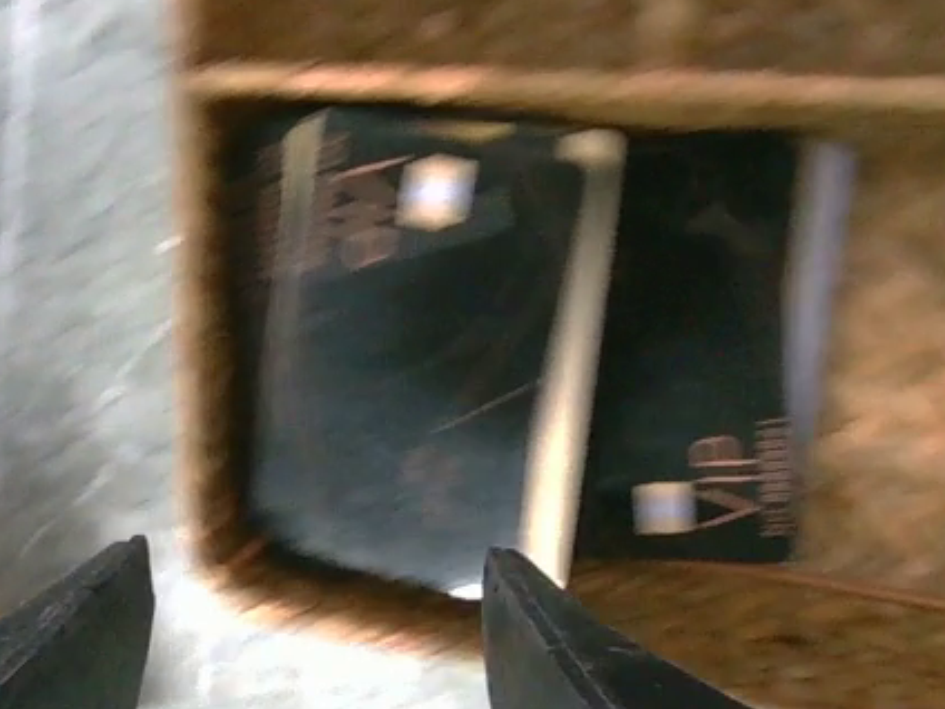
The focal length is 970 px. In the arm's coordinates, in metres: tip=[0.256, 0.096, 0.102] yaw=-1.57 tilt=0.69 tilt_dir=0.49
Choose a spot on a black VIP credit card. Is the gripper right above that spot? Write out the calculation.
Black VIP credit card: pixel (440, 232)
Going straight down, the gripper lands at: (403, 480)
Gap right in the image ≈ 0.006 m
Gap up in the image ≈ 0.047 m
Image right, in the arm's axes = (cos(yaw), sin(yaw)) = (cos(-1.57), sin(-1.57)) = (0.001, -1.000)
Image up, in the arm's axes = (-sin(yaw), cos(yaw)) = (1.000, 0.001)
Move = gap right * image right + gap up * image up = 0.006 * (0.001, -1.000) + 0.047 * (1.000, 0.001) = (0.047, -0.006) m
Goal = tip + move = (0.256, 0.096) + (0.047, -0.006) = (0.303, 0.090) m
Length of the move = sqrt(0.047^2 + (-0.006)^2) = 0.047 m
Lined up (within 0.02 m)? 0.047 >= 0.02, so no
